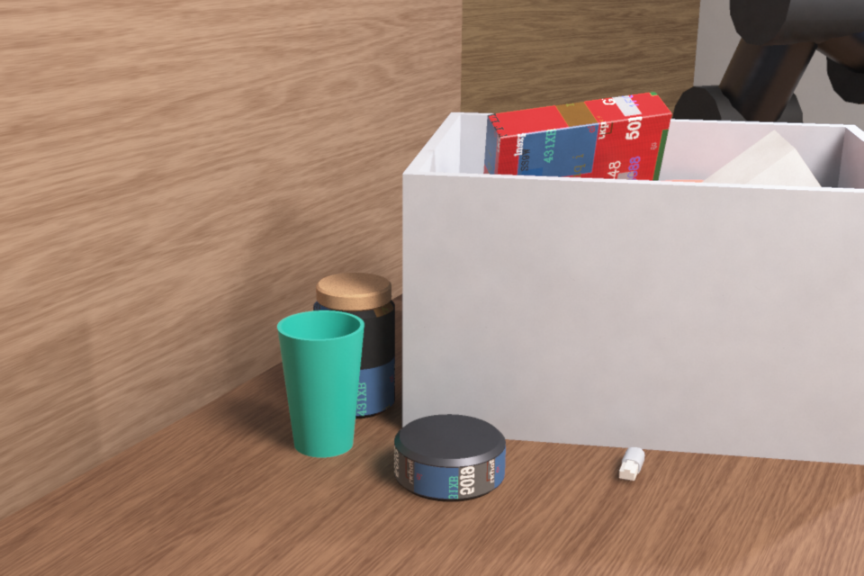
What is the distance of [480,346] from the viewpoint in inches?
34.59

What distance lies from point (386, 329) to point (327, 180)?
30.24 inches

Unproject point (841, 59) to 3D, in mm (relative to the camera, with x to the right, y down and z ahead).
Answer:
(459, -256, 1220)

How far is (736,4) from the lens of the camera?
120.1cm

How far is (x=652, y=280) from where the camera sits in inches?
33.11

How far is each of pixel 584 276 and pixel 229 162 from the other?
0.720 m

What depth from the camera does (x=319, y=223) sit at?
5.418 feet

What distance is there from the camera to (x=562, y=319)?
0.861 meters

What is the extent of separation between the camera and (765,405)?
0.859 m

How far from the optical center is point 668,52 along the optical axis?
4.878 meters

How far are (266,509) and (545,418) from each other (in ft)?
0.793

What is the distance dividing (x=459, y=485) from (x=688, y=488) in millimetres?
177

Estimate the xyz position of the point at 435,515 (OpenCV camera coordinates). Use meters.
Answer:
(0.002, 0.164, 0.784)

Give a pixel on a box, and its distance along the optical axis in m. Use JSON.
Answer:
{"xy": [581, 139], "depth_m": 0.932}

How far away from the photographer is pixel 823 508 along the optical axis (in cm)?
79.8

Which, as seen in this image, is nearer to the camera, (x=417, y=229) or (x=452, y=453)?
(x=452, y=453)

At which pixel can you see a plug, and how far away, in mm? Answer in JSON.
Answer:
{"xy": [632, 463], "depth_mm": 834}

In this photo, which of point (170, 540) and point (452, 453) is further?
point (452, 453)

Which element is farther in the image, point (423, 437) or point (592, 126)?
point (592, 126)
